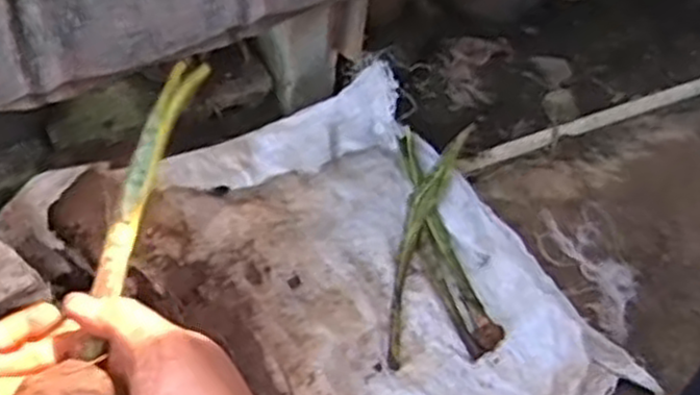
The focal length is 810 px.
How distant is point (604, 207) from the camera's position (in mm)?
1024

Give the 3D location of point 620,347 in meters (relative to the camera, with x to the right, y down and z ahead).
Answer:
(0.294, 0.164, 0.890)

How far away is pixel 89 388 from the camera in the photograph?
0.354 meters

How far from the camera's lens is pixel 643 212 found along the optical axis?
103.1cm

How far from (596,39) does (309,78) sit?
500 mm

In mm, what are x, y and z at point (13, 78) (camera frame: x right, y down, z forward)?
(-279, -99, 661)

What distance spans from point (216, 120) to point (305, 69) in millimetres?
132

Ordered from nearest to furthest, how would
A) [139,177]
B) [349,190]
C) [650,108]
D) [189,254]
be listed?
[139,177], [189,254], [349,190], [650,108]

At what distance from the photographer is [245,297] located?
0.875 metres

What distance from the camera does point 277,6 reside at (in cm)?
77.4

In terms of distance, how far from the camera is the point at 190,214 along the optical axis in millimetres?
933

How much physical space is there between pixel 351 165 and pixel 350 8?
7.79 inches

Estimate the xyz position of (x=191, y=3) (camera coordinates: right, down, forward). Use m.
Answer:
(-0.143, -0.174, 0.725)

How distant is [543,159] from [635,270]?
0.191 metres

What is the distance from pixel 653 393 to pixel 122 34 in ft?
2.124

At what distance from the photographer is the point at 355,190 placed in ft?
3.224

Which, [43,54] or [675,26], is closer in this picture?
[43,54]

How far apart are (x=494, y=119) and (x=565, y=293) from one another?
27.6 cm

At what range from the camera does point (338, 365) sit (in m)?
0.817

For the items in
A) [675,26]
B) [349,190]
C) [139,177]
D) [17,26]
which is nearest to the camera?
[139,177]

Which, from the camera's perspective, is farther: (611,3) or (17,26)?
(611,3)

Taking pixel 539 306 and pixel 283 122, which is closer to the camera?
pixel 539 306

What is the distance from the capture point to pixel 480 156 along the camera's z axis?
1.039 meters
